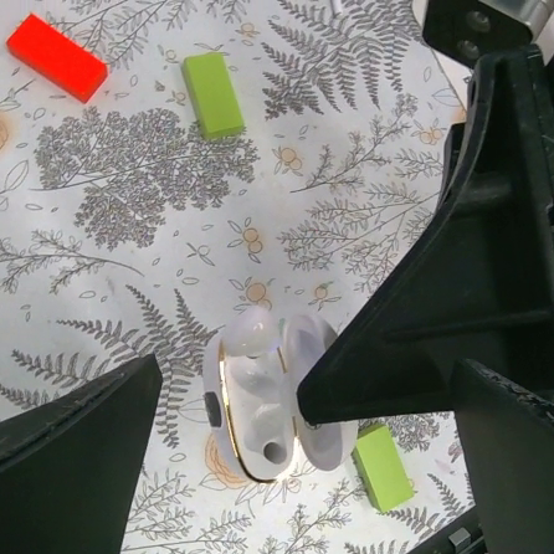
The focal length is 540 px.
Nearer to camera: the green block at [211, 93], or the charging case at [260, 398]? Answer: the charging case
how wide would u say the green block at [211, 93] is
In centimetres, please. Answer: 3 cm
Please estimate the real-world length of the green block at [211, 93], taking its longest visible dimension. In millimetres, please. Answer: 54 mm
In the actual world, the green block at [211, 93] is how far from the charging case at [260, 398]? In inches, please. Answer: 9 in
